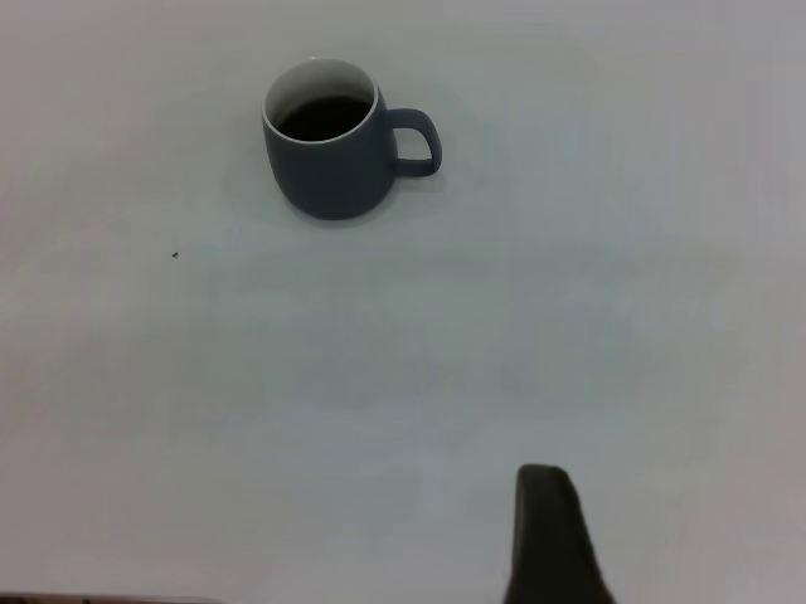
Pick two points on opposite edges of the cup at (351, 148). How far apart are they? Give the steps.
Actual span ≈ 11.6 cm
Edges: (303, 63), (381, 199)
Span in pixels = sqrt((381 - 303)^2 + (199 - 63)^2) = 157 px
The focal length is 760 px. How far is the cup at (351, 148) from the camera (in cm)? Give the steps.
Distance from the camera = focal length * actual span / span in pixels = 760 * 11.6 / 157 = 56.2 cm
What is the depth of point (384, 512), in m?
0.470
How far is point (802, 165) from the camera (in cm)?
57.6
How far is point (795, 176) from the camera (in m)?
0.571
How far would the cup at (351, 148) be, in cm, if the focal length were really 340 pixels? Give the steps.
Distance from the camera = focal length * actual span / span in pixels = 340 * 11.6 / 157 = 25.1 cm
